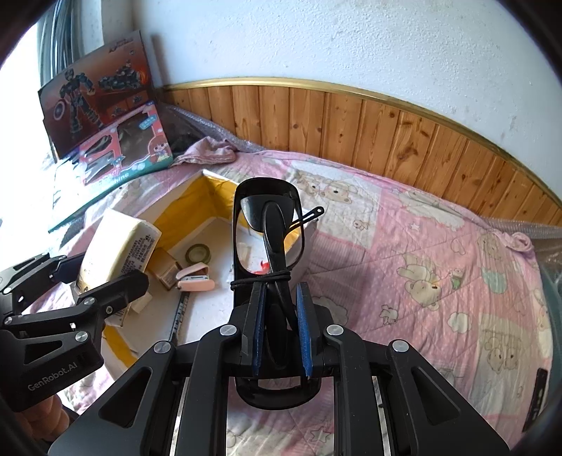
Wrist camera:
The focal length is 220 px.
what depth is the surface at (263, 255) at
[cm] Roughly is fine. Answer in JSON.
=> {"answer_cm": 38}
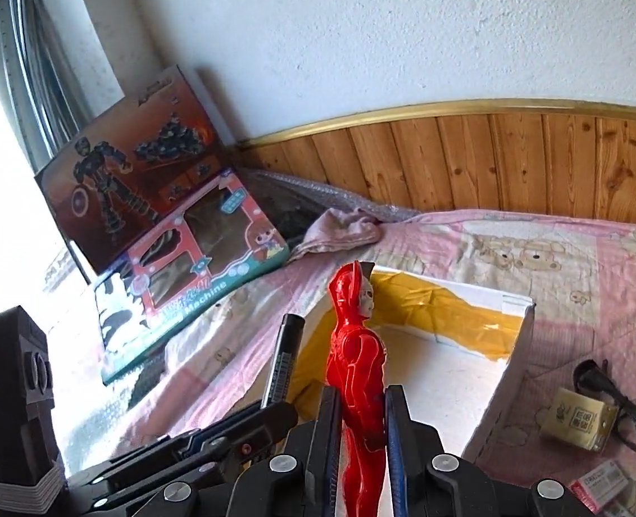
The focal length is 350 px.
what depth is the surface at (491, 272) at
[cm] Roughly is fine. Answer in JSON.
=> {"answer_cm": 49}
